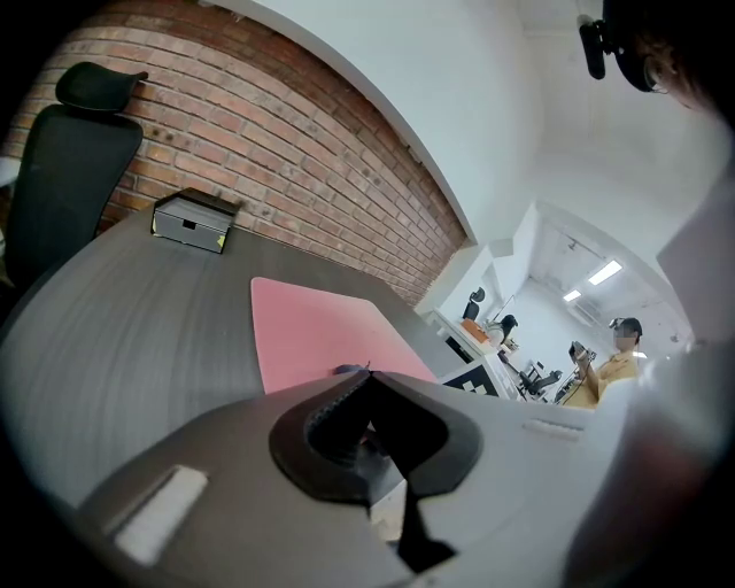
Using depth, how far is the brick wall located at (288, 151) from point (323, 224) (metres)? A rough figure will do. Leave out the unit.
0.33
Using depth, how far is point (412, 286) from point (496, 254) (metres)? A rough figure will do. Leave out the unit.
0.95
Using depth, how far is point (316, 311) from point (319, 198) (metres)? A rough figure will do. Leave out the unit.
0.50
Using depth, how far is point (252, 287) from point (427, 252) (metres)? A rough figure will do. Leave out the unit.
1.18
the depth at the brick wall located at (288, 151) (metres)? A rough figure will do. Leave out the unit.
0.49
